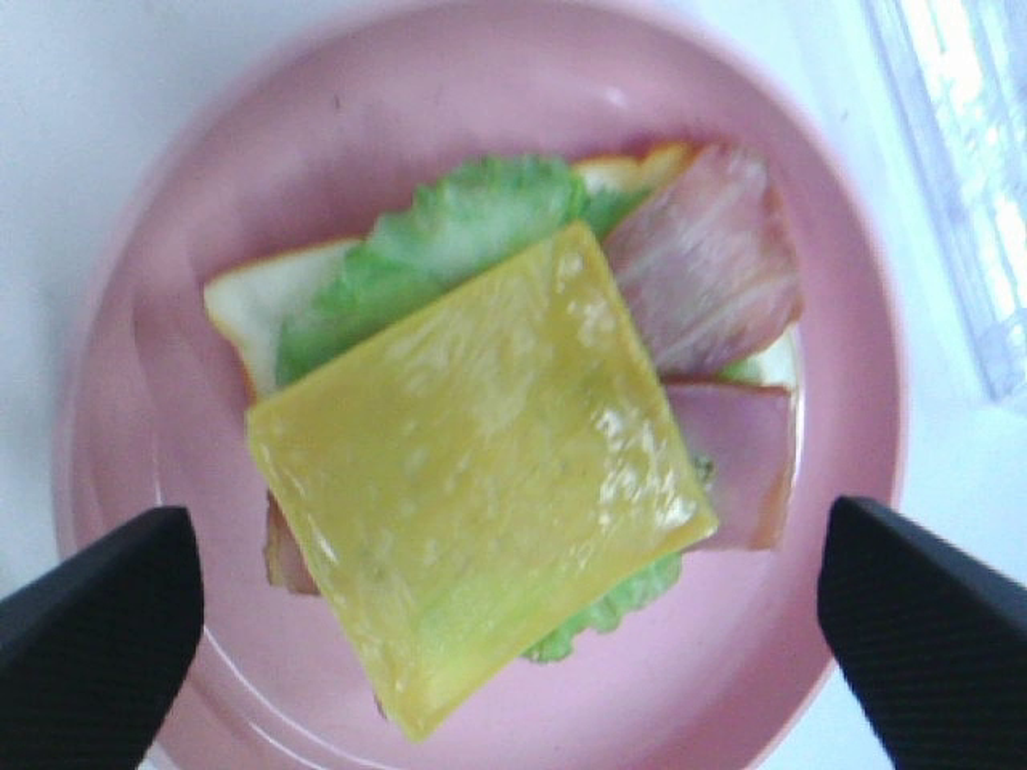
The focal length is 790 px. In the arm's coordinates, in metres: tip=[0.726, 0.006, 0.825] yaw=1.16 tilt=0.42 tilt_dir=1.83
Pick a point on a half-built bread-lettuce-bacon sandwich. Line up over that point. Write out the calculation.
Half-built bread-lettuce-bacon sandwich: at (515, 408)
Going straight down, the gripper lands at: (432, 478)
Error right in the image ~ 0.018 m
Error up in the image ~ 0.014 m
Image right, in the arm's axes = (cos(yaw), sin(yaw)) = (cos(1.16), sin(1.16)) = (0.399, 0.917)
Image up, in the arm's axes = (-sin(yaw), cos(yaw)) = (-0.917, 0.399)
Move = error right * image right + error up * image up = 0.018 * (0.399, 0.917) + 0.014 * (-0.917, 0.399) = (-0.006, 0.022) m
Target = tip + move = (0.726, 0.006) + (-0.006, 0.022) = (0.720, 0.028) m
Distance to move = sqrt((-0.006)**2 + 0.022**2) = 0.023 m
Lined up already (within 0.02 m)? 0.023 >= 0.02, so no
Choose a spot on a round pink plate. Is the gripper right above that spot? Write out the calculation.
Round pink plate: at (373, 105)
Going straight down, the gripper lands at: (432, 478)
Error right in the image ~ -0.007 m
Error up in the image ~ 0.081 m
Image right, in the arm's axes = (cos(yaw), sin(yaw)) = (cos(1.16), sin(1.16)) = (0.399, 0.917)
Image up, in the arm's axes = (-sin(yaw), cos(yaw)) = (-0.917, 0.399)
Move = error right * image right + error up * image up = -0.007 * (0.399, 0.917) + 0.081 * (-0.917, 0.399) = (-0.077, 0.026) m
Target = tip + move = (0.726, 0.006) + (-0.077, 0.026) = (0.649, 0.032) m
Distance to move = sqrt((-0.077)**2 + 0.026**2) = 0.081 m
Lined up (within 0.02 m)? 0.081 >= 0.02, so no
